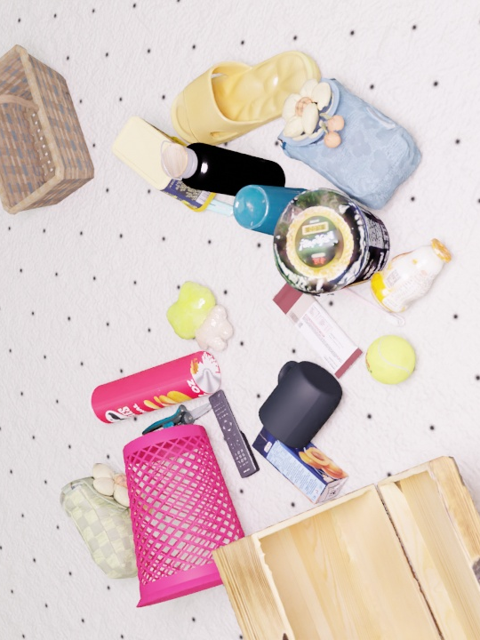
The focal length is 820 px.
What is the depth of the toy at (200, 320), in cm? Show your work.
Edges: (172, 304), (232, 336)
Real size ≈ 10.4 cm
Size in pixels = √((232 − 172)² + (336 − 304)²) = 68 px
Distance = focal length × real size / size in pixels = 820 × 10.4 / 68 = 125.4 cm
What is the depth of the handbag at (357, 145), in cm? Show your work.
Edges: (287, 97), (405, 181)
Real size ≈ 18.9 cm
Size in pixels = √((405 − 287)² + (181 − 97)²) = 145 px
Distance = focal length × real size / size in pixels = 820 × 18.9 / 145 = 106.9 cm
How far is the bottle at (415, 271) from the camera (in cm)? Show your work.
Edges: (378, 303), (443, 244)
Real size ≈ 11.3 cm
Size in pixels = √((443 − 378)² + (303 − 244)²) = 88 px
Distance = focal length × real size / size in pixels = 820 × 11.3 / 88 = 105.3 cm
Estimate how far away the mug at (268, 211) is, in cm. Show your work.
Edges: (238, 191), (304, 191)
Real size ≈ 9.1 cm
Size in pixels = 304 − 238 = 66 px
Distance = focal length × real size / size in pixels = 820 × 9.1 / 66 = 113.1 cm
